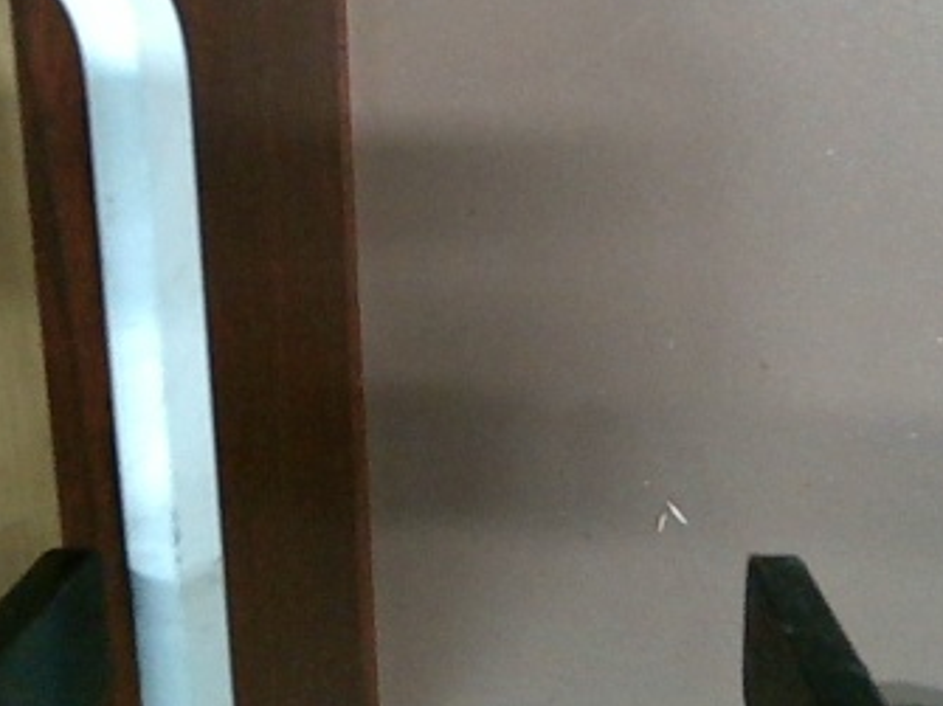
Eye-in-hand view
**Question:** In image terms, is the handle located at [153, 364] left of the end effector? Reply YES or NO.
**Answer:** YES

